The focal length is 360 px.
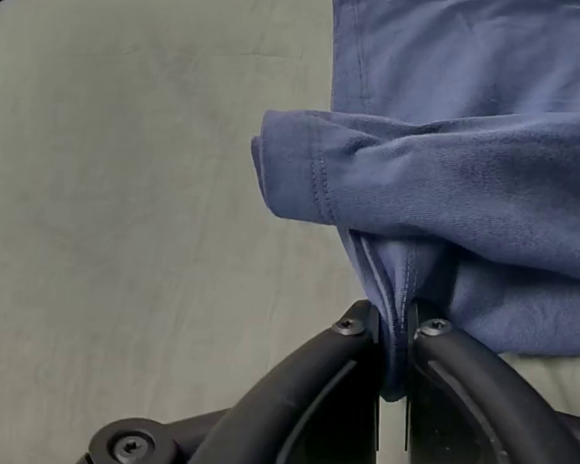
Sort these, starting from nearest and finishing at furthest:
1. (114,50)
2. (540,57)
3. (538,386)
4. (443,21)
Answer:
(538,386) → (540,57) → (443,21) → (114,50)

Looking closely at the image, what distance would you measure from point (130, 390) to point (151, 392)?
0.013 metres

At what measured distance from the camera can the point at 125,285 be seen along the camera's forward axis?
182mm

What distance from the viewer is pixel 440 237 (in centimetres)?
12.0

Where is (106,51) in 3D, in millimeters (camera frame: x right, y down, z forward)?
(-170, -141, 268)

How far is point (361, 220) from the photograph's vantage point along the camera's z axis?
0.421 ft

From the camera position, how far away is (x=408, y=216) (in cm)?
12.1

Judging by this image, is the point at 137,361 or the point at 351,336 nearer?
the point at 351,336

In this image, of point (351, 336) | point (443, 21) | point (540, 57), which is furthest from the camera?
point (443, 21)

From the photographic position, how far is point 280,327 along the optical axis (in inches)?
6.18

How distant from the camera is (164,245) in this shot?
0.606 feet

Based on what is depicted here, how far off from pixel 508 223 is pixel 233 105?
0.546 ft

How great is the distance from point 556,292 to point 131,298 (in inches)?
7.74

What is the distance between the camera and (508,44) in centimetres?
16.6

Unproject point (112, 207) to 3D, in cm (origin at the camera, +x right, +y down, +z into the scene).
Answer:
(-10.6, -0.9, 20.2)

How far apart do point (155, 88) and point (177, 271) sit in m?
0.133

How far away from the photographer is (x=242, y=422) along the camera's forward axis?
0.067m

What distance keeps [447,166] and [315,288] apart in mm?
78

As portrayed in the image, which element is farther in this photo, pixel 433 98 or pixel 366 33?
pixel 366 33

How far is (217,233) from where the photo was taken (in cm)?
18.0

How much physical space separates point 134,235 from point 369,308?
0.453 feet

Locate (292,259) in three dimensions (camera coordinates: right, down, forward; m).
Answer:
(0.001, 0.013, 0.167)
